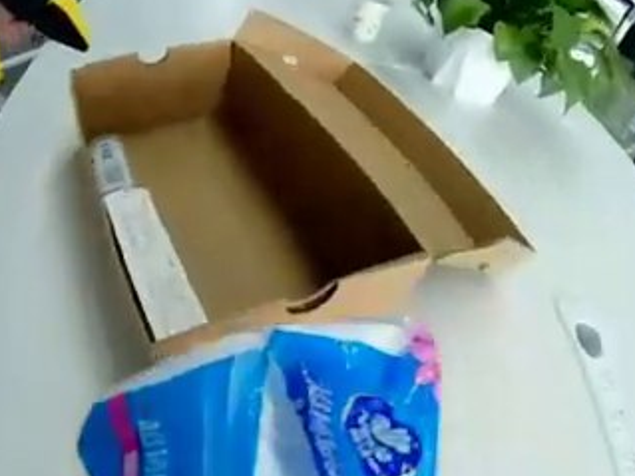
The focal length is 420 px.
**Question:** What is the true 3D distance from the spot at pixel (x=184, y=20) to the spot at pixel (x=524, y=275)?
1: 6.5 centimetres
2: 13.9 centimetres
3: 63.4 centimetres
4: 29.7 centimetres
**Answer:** 3

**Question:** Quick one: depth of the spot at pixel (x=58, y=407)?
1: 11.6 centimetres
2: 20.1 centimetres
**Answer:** 2

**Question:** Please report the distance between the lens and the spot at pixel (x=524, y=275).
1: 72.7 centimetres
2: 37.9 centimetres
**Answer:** 2

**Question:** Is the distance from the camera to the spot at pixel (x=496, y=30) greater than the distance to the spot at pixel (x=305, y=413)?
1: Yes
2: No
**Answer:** 1

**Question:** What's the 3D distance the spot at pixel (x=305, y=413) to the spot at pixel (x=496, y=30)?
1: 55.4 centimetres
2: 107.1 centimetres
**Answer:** 1

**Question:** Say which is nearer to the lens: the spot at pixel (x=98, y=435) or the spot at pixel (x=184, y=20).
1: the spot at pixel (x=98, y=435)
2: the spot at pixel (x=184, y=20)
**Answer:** 1

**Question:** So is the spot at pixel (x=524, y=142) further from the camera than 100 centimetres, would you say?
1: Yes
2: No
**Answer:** 2

